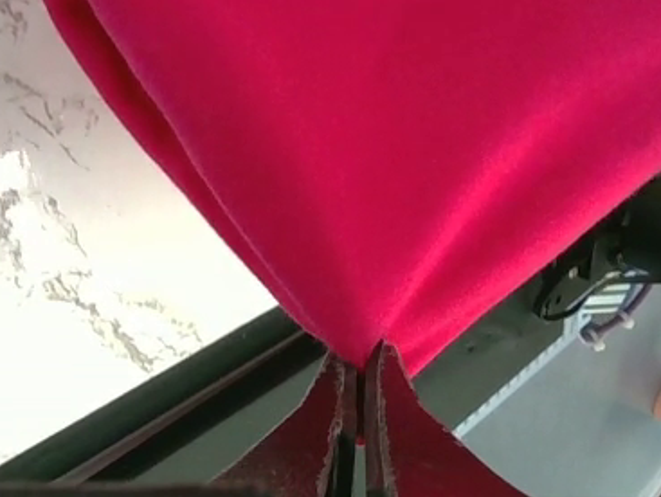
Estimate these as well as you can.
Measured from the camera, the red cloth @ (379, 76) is 0.174 m away.
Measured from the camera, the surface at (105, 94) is 0.182 m away.
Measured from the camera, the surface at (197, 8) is 0.153 m away.
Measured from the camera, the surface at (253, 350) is 0.283 m away.
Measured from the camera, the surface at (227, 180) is 0.147 m away.
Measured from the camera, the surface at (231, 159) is 0.147 m away.
